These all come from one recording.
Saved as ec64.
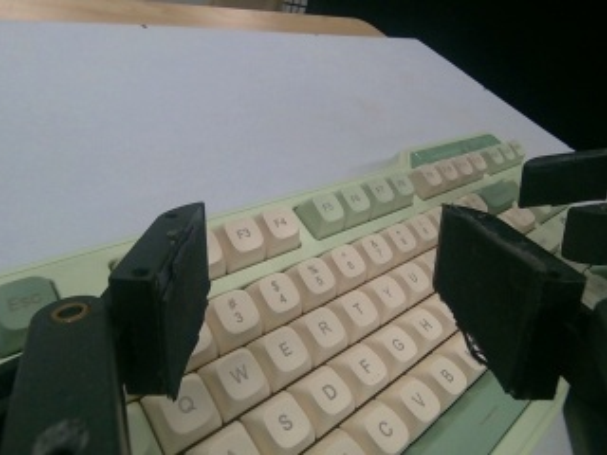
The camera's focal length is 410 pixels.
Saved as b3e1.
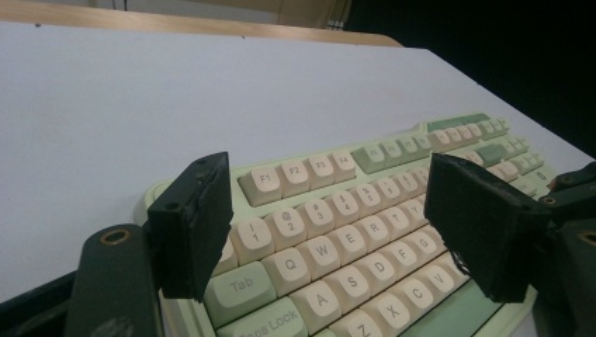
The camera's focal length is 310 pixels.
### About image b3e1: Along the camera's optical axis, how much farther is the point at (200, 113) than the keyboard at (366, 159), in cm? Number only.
4.2

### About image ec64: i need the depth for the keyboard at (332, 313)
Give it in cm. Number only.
15.6

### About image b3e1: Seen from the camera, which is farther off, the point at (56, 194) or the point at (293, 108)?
point at (293, 108)

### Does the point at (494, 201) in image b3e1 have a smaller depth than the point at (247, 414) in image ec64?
Yes

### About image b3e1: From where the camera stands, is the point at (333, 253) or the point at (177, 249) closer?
point at (177, 249)

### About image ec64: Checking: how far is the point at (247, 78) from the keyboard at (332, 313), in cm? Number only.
24.0

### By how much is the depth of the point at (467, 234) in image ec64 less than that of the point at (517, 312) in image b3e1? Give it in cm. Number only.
7.3

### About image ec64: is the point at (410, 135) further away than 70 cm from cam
No

